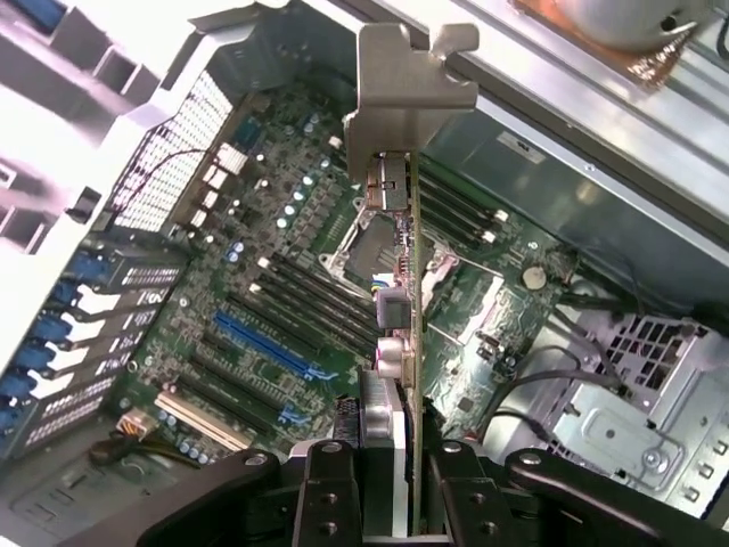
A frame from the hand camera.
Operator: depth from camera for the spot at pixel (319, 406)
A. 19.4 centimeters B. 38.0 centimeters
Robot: B
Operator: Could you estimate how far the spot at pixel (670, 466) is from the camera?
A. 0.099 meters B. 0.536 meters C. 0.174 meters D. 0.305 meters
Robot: D
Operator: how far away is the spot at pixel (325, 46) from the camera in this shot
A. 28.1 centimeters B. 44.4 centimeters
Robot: A
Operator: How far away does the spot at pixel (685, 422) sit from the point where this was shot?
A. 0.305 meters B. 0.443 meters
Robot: A
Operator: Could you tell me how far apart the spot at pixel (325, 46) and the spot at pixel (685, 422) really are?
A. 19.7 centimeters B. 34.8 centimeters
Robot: B
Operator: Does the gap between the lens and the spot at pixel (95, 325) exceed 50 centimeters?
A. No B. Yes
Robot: A
